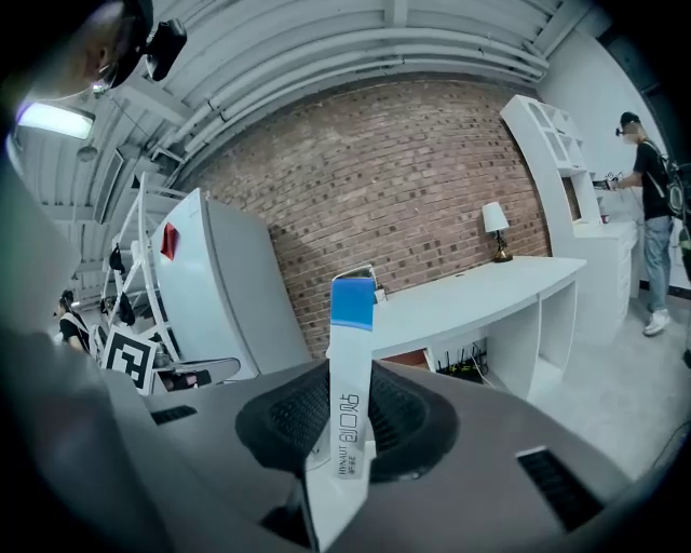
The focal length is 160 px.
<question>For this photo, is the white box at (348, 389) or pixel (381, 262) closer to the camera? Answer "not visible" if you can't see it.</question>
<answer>white box at (348, 389)</answer>
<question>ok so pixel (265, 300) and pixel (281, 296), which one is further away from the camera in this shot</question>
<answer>pixel (281, 296)</answer>
